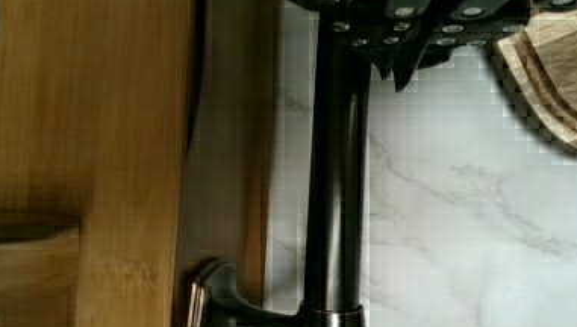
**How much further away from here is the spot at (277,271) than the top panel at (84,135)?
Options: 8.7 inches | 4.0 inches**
4.0 inches

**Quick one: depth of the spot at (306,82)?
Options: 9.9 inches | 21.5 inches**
9.9 inches

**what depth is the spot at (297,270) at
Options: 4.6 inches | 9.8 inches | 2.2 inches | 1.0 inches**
9.8 inches

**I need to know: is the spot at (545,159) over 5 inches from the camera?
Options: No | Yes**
Yes

